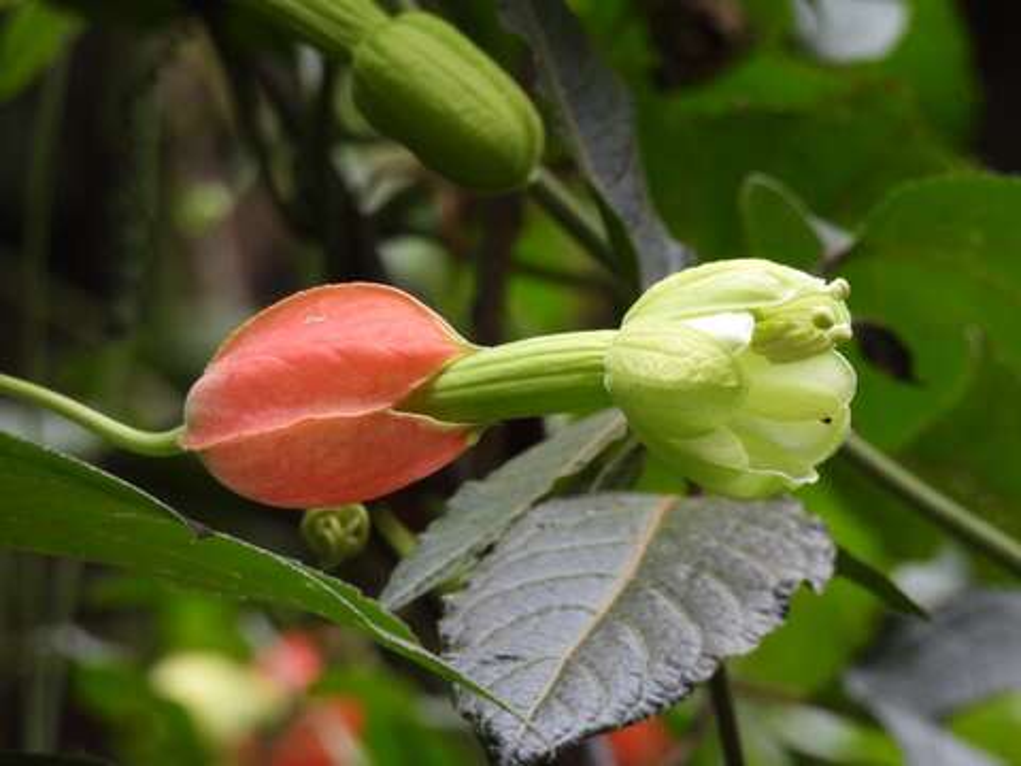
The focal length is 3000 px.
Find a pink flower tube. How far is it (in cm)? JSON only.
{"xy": [326, 398], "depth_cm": 41.9}
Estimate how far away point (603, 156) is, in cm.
52.7
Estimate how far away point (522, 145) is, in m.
0.494
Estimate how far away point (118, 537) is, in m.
0.407
